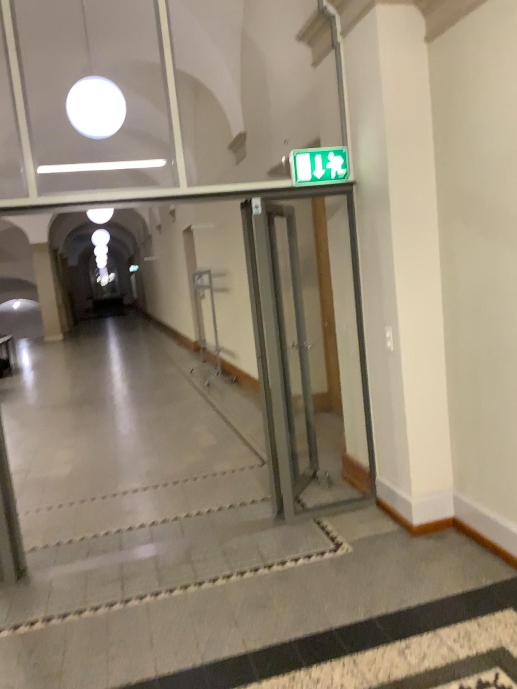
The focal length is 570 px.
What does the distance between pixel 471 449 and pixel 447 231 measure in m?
1.24

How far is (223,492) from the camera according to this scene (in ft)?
14.2

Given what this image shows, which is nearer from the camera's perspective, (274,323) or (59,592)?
(59,592)

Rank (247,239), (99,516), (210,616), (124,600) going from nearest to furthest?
1. (210,616)
2. (124,600)
3. (247,239)
4. (99,516)

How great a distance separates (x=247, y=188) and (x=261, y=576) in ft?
7.29

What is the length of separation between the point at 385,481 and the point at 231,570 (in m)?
1.22

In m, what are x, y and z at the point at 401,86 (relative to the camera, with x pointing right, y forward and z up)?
(0.80, 3.17, 1.39)

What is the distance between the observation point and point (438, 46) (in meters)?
3.07

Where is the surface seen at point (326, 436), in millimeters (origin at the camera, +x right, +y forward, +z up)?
(593, 4941, -858)

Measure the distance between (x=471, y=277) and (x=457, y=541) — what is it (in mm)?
1501

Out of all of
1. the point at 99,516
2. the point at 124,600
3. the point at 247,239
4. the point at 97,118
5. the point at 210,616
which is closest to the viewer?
the point at 210,616

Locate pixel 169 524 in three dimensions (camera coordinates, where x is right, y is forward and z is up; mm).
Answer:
(-595, 3873, -1276)

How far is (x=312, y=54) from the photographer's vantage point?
3494 mm

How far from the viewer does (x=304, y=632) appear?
260 cm

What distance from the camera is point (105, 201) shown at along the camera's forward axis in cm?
325

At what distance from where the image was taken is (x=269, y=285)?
3.68m

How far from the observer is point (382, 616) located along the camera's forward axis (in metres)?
2.66

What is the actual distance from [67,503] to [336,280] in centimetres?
267

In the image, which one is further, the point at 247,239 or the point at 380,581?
the point at 247,239

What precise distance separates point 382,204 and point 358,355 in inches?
43.4

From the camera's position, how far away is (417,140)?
323 cm

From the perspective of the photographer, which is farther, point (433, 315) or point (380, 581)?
point (433, 315)

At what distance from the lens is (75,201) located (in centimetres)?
326
